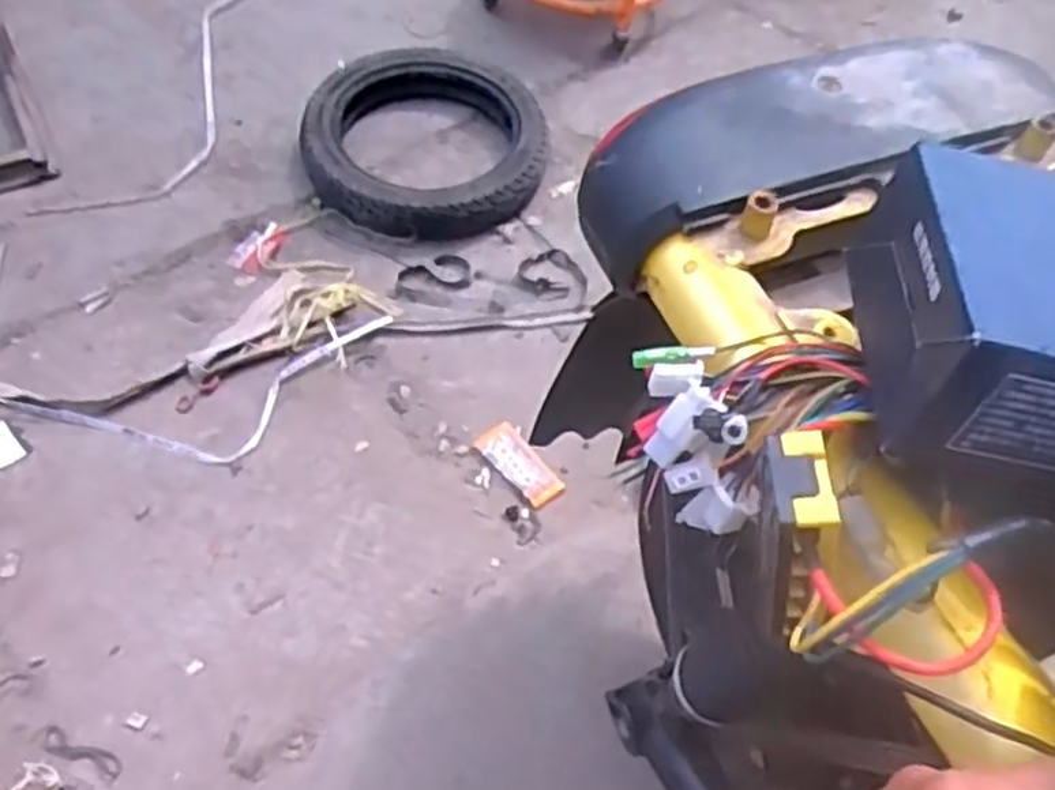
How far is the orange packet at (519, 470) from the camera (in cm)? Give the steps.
Edges: (487, 430), (551, 501)
True span ~ 11.3 cm
Span in the image = sqrt((551 - 487)**2 + (501 - 430)**2) = 96 px
Focal length ~ 920 px
Depth = focal length * true span / span in the image = 920 * 11.3 / 96 = 108.3 cm
